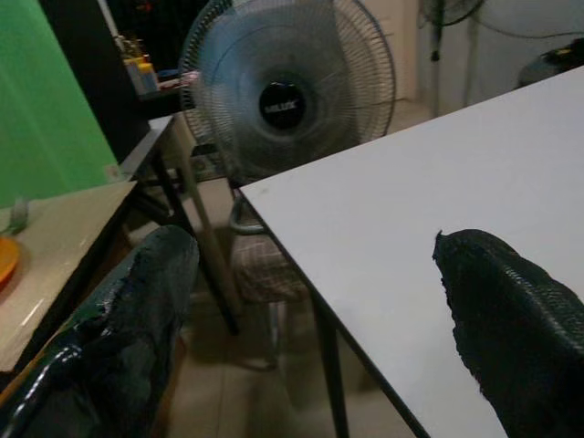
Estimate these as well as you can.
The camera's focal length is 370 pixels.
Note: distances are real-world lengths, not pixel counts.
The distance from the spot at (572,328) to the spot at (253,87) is 740 millimetres.
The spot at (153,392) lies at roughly 70 millimetres from the camera.
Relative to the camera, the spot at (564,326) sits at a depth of 61 millimetres.
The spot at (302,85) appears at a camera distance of 732 millimetres.
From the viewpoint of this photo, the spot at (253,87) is 736 millimetres away.
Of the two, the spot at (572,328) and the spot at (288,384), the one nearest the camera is the spot at (572,328).
